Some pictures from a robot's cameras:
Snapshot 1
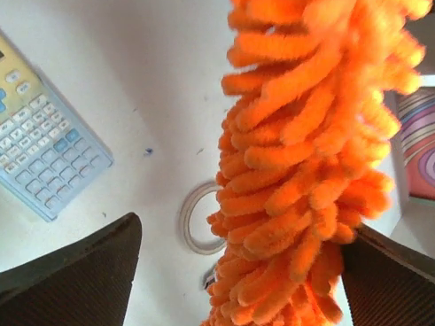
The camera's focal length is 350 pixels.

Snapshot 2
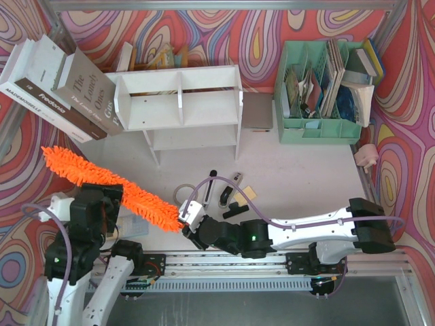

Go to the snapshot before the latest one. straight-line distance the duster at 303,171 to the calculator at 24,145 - 261 mm.
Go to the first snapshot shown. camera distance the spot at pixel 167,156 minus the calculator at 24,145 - 108 mm.
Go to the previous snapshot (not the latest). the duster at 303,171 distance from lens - 104 mm.
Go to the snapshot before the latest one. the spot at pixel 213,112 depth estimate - 434 mm.
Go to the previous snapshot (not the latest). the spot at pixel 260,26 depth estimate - 99 mm.
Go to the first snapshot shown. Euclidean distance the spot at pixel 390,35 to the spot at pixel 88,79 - 296 mm.
